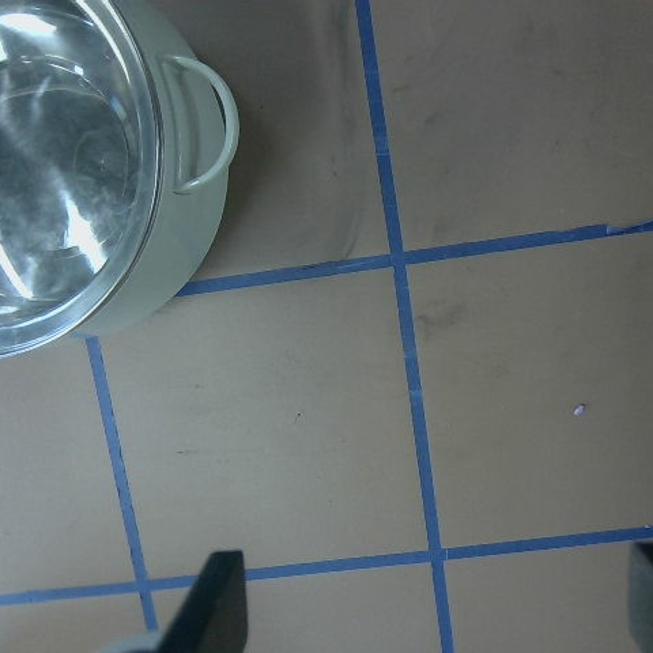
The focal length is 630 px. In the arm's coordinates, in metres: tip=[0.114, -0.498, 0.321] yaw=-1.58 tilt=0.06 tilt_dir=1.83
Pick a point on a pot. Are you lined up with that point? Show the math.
Pot: at (93, 132)
Where the gripper would land: (427, 357)
Gap right in the image ≈ -0.217 m
Gap up in the image ≈ 0.160 m
Image right, in the arm's axes = (cos(yaw), sin(yaw)) = (cos(-1.58), sin(-1.58)) = (-0.009, -1.000)
Image up, in the arm's axes = (-sin(yaw), cos(yaw)) = (1.000, -0.009)
Move = gap right × image right + gap up × image up = -0.217 × (-0.009, -1.000) + 0.160 × (1.000, -0.009) = (0.162, 0.216) m
New position = tip + move = (0.114, -0.498) + (0.162, 0.216) = (0.276, -0.282) m
Distance to move = √(0.162² + 0.216²) = 0.270 m
Lined up (within 0.02 m)? 0.270 ≥ 0.02, so no
